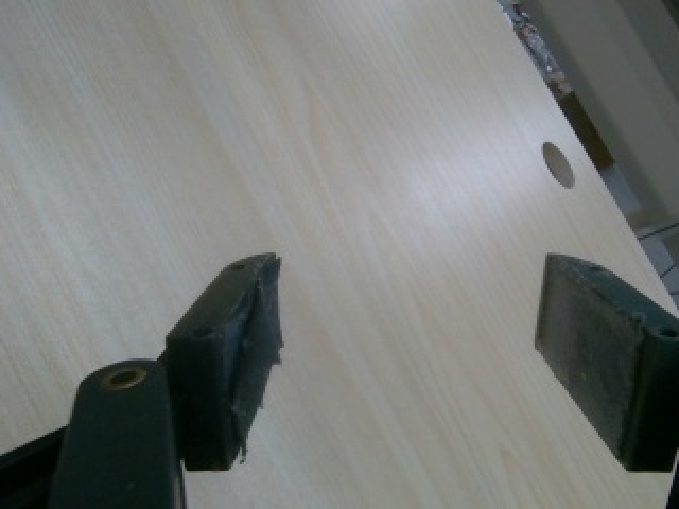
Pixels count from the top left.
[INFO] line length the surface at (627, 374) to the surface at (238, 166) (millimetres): 185
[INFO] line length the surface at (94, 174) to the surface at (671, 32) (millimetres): 1221
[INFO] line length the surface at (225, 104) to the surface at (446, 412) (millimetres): 191
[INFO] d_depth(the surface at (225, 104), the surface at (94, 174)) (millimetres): 47
